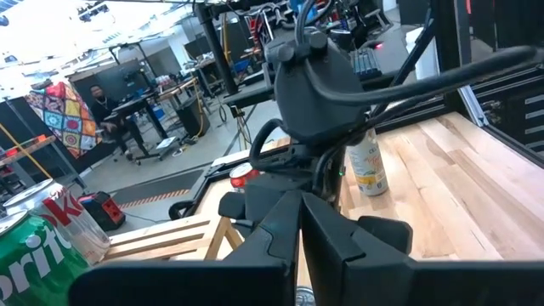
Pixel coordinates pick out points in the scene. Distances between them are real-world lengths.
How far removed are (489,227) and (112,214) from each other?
306.9cm

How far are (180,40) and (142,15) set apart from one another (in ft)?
2.388

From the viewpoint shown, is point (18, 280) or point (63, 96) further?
point (63, 96)

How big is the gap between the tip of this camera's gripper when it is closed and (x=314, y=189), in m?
0.102

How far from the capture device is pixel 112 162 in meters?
4.981

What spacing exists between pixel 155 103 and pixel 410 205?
449.1 centimetres

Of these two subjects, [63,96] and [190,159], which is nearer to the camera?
[190,159]

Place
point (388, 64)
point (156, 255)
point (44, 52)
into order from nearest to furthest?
point (156, 255), point (388, 64), point (44, 52)

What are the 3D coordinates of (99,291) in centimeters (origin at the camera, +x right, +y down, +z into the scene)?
(-2.3, 1.8, 3.5)

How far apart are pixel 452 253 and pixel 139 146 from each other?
180.04 inches

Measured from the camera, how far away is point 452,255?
0.374 meters

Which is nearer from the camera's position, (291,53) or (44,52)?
(291,53)

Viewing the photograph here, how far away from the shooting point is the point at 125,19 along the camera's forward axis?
186.19 inches

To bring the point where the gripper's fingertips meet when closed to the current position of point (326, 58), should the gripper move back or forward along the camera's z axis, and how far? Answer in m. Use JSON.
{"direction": "forward", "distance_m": 0.087}

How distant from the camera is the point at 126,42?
4.812 metres

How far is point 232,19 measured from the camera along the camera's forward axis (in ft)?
3.881

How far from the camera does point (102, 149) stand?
15.619 ft

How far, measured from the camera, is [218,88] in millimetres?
5497

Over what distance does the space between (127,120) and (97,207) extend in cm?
183.0

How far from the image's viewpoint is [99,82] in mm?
3840

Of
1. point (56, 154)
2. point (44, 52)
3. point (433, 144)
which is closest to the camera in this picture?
point (433, 144)

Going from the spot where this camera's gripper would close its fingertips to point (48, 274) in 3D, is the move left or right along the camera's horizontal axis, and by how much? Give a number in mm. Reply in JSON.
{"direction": "left", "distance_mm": 212}

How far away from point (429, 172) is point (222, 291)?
594mm

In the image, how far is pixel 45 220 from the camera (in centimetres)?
26.1

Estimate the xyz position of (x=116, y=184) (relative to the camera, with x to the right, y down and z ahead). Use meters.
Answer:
(-2.296, 0.426, 3.963)

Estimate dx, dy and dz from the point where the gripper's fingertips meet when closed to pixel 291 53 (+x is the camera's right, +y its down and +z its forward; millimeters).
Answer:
(2, -91, 86)

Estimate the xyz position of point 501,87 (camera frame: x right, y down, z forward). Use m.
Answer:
(0.575, -0.171, 0.689)
